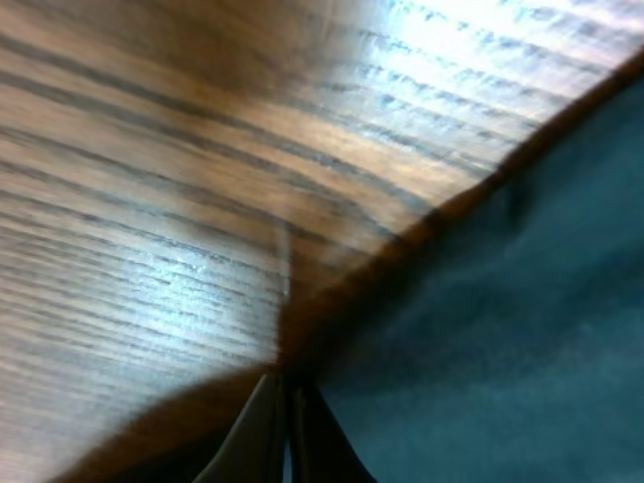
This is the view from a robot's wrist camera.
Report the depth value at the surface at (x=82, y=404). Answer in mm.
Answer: It's roughly 108 mm from the lens.
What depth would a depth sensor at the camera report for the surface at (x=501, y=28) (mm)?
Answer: That's 70 mm.
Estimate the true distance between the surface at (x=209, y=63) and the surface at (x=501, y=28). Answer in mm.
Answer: Estimated: 46 mm.
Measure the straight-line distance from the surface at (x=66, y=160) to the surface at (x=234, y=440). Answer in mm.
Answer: About 56 mm, straight-line.
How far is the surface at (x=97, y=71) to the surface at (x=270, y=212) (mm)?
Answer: Just about 38 mm.
